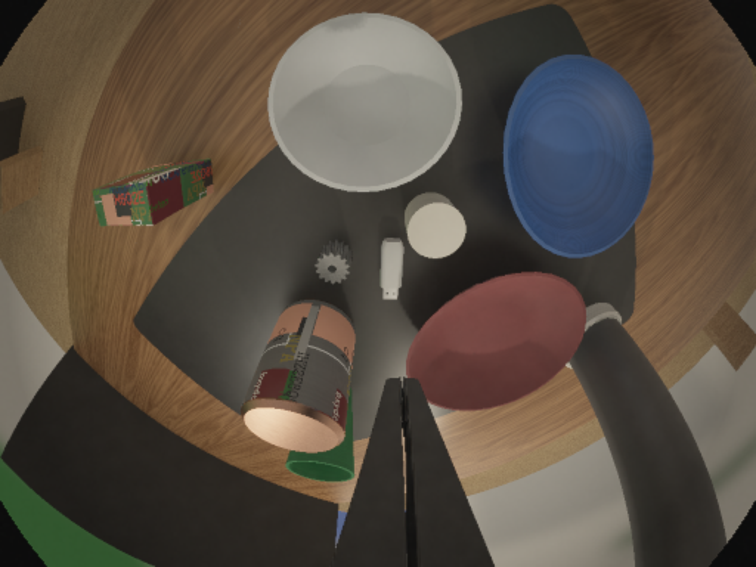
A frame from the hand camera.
Operator: Which one's closer to the fingers, the USB stick located at (392, 267) or the bowl located at (578, 155)?
Robot: the USB stick
Operator: fingertips to the bowl located at (498, 341), forward component along the approach axis only?
Robot: about 10.5 cm
Operator: Hey, is the hand aimed at the can located at (303, 378) to within about 3 cm?
Robot: no
Operator: Which of the bowl located at (365, 102) or the gear located at (334, 260) is nearest the gripper's fingertips?
Robot: the gear
